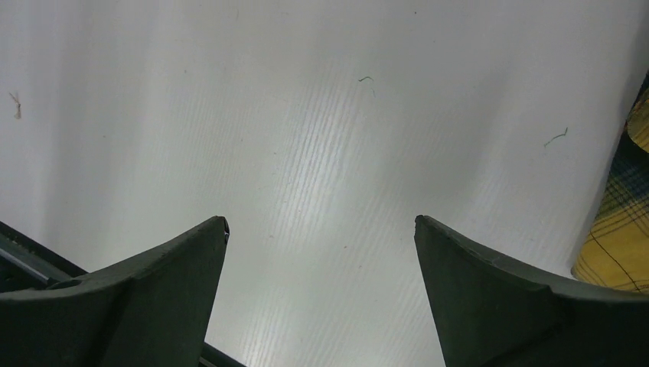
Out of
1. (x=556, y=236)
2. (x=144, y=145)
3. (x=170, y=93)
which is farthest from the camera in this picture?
(x=144, y=145)

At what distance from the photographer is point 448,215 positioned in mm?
247

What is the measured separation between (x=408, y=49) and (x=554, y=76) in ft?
0.312

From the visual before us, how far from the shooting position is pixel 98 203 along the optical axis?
0.369 metres

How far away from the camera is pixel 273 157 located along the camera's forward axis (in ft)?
0.939

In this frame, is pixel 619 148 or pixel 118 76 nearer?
pixel 619 148

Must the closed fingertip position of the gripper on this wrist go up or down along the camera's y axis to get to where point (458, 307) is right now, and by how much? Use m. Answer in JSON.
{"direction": "down", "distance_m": 0.022}

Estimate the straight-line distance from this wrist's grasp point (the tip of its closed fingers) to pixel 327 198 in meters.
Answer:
0.128

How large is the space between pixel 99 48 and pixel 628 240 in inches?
18.20

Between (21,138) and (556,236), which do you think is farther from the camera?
(21,138)

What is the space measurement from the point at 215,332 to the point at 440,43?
341 millimetres

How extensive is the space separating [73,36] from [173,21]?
0.424 ft

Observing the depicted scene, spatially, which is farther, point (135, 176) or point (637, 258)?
point (135, 176)

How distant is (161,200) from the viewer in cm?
33.7

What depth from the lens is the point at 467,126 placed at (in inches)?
9.15

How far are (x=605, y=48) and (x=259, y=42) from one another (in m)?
0.238

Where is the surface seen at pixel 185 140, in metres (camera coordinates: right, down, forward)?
(-0.130, -0.042, 0.313)

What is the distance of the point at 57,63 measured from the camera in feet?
1.148

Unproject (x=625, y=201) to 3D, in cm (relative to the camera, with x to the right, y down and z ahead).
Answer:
(18.5, 1.0, 20.0)

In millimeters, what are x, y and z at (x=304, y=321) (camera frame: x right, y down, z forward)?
(-17, 128, 307)

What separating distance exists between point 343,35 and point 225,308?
279 millimetres

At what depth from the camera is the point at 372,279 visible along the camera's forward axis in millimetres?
277

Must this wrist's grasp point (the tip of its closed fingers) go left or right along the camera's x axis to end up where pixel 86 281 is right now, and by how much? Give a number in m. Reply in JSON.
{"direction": "left", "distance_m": 0.055}

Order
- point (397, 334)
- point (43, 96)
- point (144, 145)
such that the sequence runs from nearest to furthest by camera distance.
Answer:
point (397, 334), point (144, 145), point (43, 96)

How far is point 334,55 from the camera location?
0.832 feet

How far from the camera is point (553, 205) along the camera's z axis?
0.223 meters

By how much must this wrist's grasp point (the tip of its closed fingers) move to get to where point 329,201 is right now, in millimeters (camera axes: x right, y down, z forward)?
(7, -3, 127)
